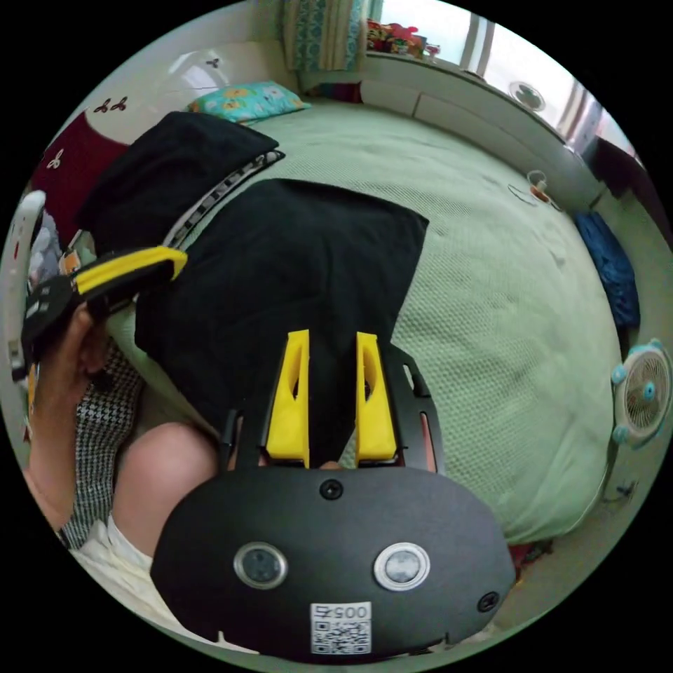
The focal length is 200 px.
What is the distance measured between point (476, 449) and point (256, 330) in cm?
26.7

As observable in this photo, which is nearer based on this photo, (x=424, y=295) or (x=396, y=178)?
(x=424, y=295)

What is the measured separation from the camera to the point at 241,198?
226 mm

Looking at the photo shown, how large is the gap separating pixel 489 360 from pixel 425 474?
8.52 inches

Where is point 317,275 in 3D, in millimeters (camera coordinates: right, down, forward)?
(-23, -71, 204)

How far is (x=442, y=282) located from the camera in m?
0.228

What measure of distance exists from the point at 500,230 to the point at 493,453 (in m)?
0.408

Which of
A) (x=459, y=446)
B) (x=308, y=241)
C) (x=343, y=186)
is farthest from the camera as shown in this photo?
(x=343, y=186)

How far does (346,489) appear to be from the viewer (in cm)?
4.5

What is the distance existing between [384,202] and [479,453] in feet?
1.139

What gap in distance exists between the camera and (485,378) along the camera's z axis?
7.49 inches

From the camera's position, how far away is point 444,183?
0.319 m

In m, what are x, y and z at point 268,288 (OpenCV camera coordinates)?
(-0.076, -0.057, 0.199)

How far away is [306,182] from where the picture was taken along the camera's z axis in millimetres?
238

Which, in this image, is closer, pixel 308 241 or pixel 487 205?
pixel 308 241

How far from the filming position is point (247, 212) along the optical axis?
21.9 cm

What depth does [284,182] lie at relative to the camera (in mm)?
239

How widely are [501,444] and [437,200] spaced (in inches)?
15.96

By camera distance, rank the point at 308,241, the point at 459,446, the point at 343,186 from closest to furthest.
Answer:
the point at 459,446
the point at 308,241
the point at 343,186

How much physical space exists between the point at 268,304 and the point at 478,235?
0.362 metres

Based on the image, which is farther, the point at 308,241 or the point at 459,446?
the point at 308,241

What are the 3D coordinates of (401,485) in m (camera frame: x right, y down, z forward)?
(0.018, 0.041, 0.045)

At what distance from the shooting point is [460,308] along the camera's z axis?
216 millimetres
